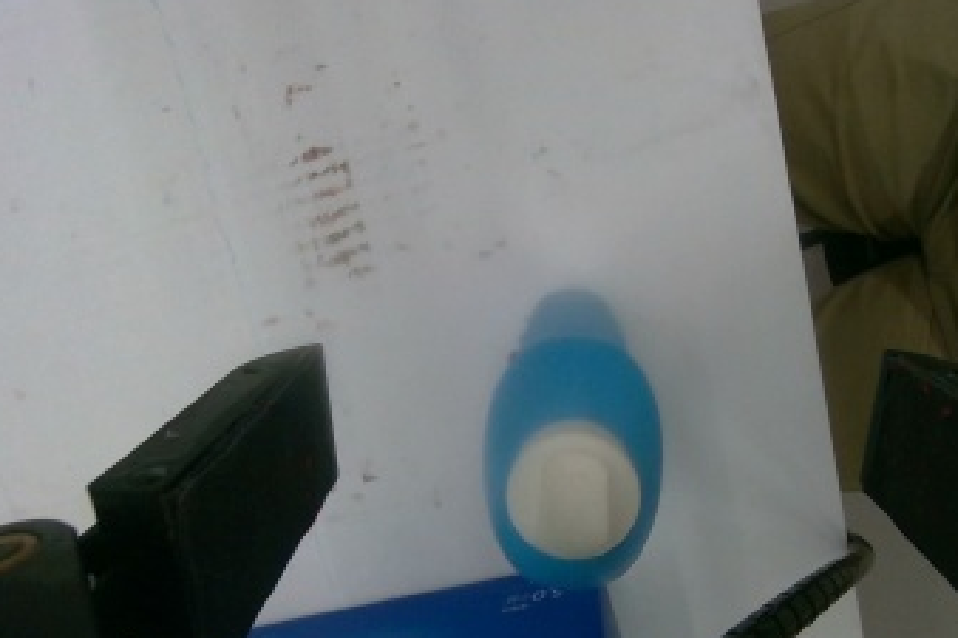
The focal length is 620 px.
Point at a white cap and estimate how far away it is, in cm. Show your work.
Pixel: (573, 483)
Edges: (541, 431), (601, 550)
Size in the image = √((601 − 541)² + (550 − 431)²) = 133 px
True size ≈ 3.2 cm
Depth = focal length × true size / size in the image = 620 × 3.2 / 133 = 14.9 cm
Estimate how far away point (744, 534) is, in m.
0.34
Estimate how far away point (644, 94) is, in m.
0.31
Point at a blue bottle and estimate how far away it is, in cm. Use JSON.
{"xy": [573, 423], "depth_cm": 15.0}
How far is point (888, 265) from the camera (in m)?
0.47
